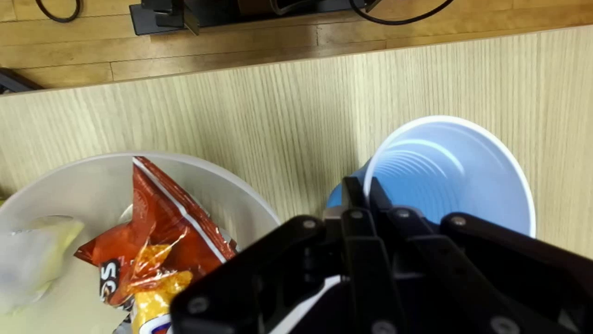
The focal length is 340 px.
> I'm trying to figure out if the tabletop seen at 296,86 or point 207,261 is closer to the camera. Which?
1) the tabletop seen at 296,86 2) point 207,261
2) point 207,261
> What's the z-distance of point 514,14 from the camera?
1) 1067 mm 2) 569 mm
1) 1067 mm
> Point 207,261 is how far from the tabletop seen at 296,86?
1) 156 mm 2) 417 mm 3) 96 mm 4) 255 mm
1) 156 mm
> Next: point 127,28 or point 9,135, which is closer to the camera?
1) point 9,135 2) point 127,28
1) point 9,135
